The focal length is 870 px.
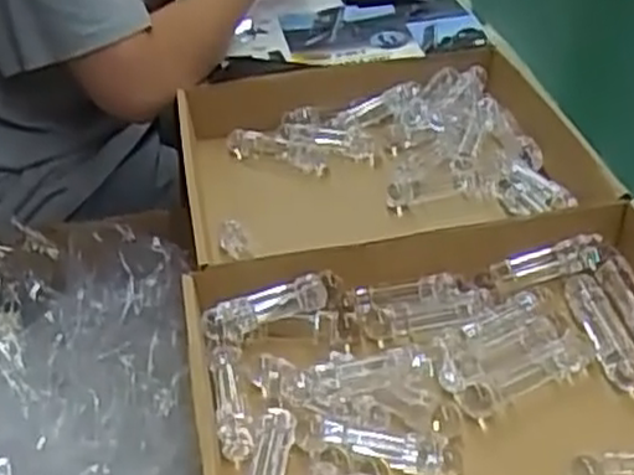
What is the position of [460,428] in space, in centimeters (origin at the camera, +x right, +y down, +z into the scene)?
(8.5, 11.2, 51.6)

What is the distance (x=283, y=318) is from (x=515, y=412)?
158 mm

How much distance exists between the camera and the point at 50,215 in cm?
102.1

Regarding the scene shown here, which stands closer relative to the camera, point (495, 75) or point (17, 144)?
point (495, 75)

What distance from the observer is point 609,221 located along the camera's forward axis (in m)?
0.61

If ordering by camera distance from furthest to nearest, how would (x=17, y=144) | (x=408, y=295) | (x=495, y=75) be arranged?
1. (x=17, y=144)
2. (x=495, y=75)
3. (x=408, y=295)

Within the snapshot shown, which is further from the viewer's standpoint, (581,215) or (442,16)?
(442,16)

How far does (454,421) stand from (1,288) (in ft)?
1.62

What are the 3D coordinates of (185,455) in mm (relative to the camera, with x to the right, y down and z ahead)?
(-107, 178, 712)

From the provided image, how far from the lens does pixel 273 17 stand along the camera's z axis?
1.05 meters

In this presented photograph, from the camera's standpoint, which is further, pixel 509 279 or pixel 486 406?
pixel 509 279

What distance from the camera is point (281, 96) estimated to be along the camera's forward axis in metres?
0.84

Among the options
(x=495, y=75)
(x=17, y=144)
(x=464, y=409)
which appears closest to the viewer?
(x=464, y=409)

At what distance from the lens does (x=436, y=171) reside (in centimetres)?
72.4

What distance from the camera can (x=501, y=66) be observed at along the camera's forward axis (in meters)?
0.79

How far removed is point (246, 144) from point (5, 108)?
1.119ft

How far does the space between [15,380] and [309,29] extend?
521 mm

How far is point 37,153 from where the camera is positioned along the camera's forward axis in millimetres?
995

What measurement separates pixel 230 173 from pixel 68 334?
20.4 centimetres

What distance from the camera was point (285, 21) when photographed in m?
1.03

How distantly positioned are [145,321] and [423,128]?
30.2cm

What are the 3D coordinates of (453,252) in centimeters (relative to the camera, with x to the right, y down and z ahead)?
(9.4, 1.0, 60.0)

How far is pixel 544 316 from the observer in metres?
0.56
